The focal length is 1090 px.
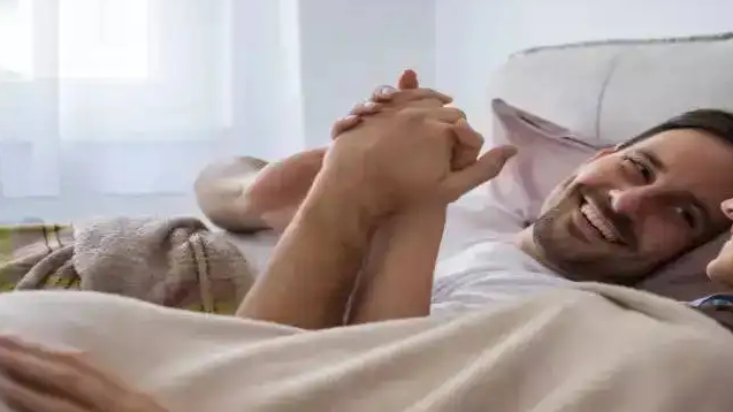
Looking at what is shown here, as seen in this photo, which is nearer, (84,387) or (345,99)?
(84,387)

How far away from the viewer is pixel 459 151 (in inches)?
51.6

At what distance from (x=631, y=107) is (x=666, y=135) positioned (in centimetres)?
19

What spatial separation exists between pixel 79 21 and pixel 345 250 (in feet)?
4.82

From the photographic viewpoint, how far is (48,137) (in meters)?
2.42

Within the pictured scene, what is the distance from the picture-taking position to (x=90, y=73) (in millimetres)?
2515

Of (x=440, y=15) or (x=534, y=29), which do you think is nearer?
(x=534, y=29)

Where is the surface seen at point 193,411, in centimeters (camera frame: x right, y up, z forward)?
(-12, -14, 75)

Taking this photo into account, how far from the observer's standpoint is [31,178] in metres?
2.44

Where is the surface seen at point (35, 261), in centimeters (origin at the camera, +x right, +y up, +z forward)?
(-39, -7, 131)

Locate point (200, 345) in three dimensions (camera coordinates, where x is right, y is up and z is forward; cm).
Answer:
(-13, -11, 83)

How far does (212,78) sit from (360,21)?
0.40 metres

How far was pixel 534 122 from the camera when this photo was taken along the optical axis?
63.5 inches

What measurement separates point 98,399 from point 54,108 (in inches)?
71.7

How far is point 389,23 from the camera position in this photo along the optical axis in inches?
109

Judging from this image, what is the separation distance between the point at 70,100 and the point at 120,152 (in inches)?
6.3

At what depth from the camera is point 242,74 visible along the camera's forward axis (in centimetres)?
263

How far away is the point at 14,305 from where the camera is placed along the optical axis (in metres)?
0.80

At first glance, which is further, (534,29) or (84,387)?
(534,29)

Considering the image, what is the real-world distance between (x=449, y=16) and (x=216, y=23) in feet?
1.92

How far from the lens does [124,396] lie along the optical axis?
0.70 m

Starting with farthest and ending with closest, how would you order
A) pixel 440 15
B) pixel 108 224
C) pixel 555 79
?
pixel 440 15
pixel 555 79
pixel 108 224

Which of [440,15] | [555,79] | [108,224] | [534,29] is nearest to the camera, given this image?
[108,224]
